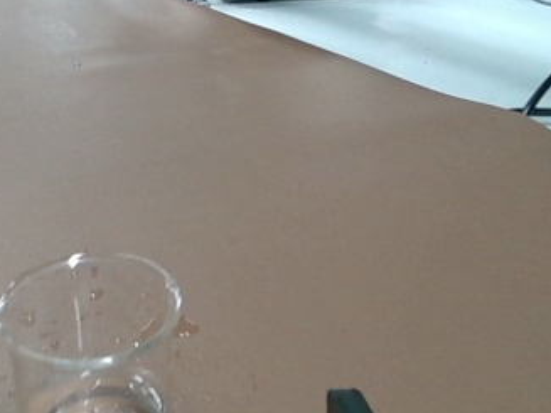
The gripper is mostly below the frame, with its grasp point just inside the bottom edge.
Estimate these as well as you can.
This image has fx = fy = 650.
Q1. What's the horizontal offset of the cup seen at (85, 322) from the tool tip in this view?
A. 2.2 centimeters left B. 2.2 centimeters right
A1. A. 2.2 centimeters left

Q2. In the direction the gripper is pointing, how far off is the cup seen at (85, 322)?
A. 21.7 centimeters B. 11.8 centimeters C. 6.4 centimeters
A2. C. 6.4 centimeters

